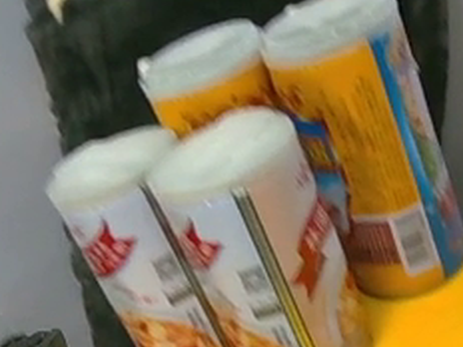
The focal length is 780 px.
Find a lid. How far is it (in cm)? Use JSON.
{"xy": [318, 26], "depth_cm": 34.9}
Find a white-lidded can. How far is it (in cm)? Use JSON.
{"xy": [118, 230], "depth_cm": 35.1}
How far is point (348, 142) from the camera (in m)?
0.362
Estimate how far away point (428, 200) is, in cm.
37.9
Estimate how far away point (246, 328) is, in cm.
34.3
